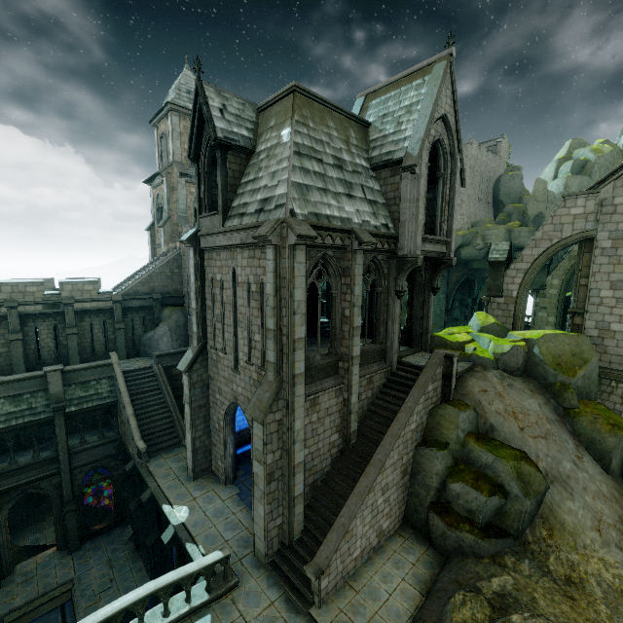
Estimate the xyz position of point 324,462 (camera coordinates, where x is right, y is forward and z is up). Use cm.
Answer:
(56, 1327, -645)

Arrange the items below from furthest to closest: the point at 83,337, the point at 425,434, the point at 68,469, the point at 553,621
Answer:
the point at 83,337
the point at 68,469
the point at 425,434
the point at 553,621

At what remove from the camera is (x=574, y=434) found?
13953 millimetres

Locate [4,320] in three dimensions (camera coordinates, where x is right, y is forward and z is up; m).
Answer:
(-19.33, 19.61, -0.58)

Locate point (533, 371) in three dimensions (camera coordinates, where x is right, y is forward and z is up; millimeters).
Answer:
(11403, 15969, -3069)

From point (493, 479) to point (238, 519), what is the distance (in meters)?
10.9

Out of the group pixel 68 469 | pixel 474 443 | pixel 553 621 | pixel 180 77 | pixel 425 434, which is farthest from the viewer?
pixel 180 77

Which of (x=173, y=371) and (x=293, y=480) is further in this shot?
(x=173, y=371)

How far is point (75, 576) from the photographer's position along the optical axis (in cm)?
1756

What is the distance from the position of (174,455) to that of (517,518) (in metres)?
17.4

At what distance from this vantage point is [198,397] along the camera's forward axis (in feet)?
52.9

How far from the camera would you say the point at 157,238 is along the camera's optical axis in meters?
32.4

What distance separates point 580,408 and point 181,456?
835 inches

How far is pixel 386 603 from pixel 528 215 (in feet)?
137

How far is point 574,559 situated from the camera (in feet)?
35.6

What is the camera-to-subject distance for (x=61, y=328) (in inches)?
850

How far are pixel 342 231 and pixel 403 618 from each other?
1325 centimetres

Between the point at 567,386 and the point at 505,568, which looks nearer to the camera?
the point at 505,568

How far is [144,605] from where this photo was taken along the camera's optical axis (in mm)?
9062

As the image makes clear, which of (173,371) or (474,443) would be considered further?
(173,371)

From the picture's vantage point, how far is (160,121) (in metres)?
31.0

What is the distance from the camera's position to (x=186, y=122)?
29859 millimetres

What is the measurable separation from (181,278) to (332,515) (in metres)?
21.8
